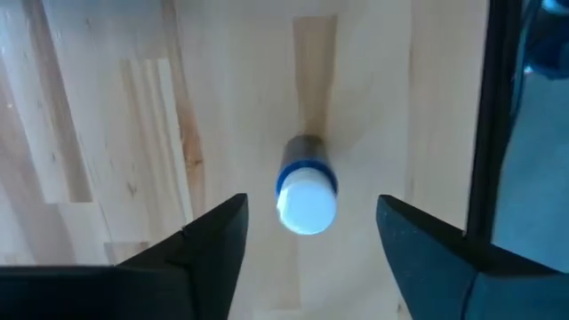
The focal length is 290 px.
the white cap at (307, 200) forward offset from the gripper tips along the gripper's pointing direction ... 0.022 metres
